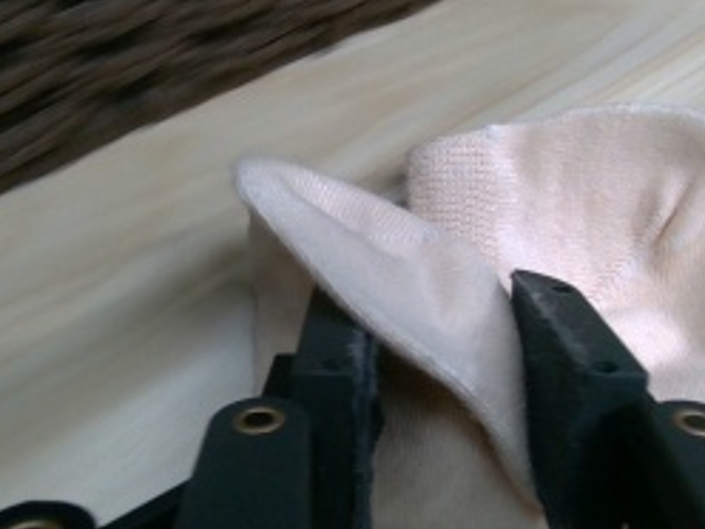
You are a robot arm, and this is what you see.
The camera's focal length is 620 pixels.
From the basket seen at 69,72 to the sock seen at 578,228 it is 10.0 centimetres.
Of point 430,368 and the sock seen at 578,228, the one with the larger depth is the sock seen at 578,228.
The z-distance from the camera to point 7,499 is 10.3 centimetres.
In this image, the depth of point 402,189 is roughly 14.0 centimetres.
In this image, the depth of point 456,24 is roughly 16.9 centimetres.
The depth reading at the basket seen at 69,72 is 12.0 centimetres.
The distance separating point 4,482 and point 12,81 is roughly 7.0 centimetres.
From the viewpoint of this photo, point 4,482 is 10.4 centimetres away.
